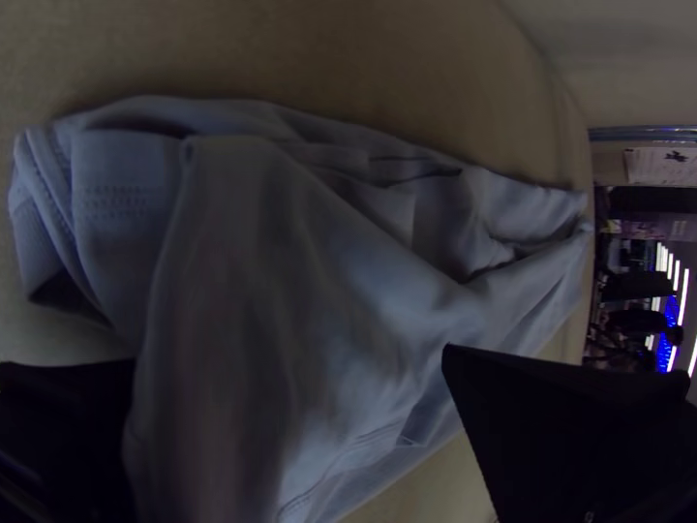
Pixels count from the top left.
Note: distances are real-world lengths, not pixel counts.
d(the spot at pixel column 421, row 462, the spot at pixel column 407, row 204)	0.179 m
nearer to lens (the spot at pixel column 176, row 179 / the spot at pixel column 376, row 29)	the spot at pixel column 176, row 179
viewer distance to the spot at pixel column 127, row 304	0.077 m
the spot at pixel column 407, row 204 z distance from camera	0.135 m
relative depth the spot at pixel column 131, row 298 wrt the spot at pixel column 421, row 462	-0.124 m
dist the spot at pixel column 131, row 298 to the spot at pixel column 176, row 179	0.035 m
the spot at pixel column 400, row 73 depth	0.159 m
